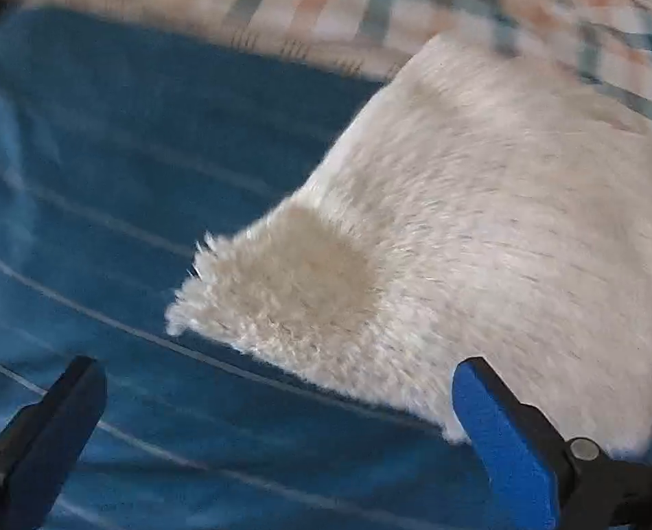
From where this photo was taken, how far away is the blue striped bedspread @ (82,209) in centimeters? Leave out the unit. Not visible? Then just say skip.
26.2
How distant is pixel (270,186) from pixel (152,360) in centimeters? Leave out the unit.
14.5
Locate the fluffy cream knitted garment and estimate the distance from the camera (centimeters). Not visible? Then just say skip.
(480,243), 22.4 centimeters
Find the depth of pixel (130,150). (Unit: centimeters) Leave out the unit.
28.7
